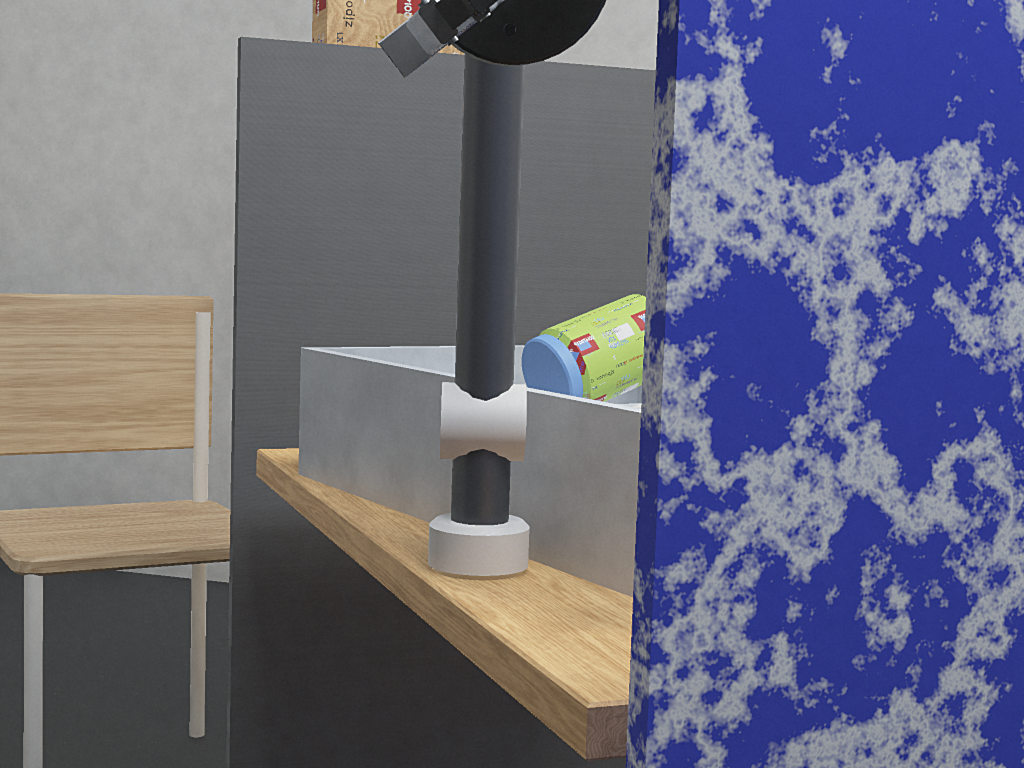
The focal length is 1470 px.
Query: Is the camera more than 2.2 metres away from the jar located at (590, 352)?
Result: nope
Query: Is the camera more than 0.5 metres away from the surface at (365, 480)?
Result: yep
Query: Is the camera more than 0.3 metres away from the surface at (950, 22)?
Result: yep
